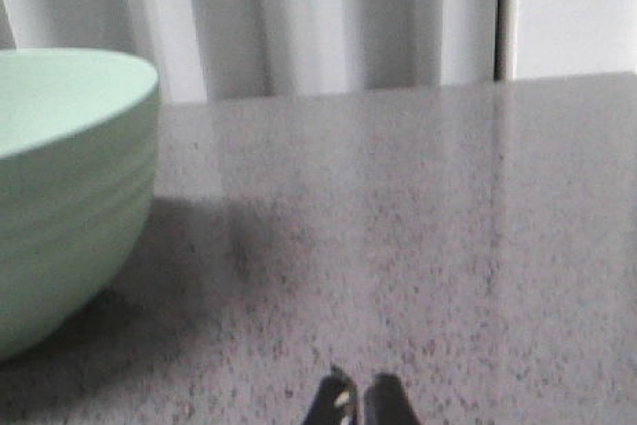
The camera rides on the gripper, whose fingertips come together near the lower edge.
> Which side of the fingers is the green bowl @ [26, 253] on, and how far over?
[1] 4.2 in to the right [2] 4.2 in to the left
[2]
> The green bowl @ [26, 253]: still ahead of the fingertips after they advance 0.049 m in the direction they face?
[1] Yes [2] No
[1]
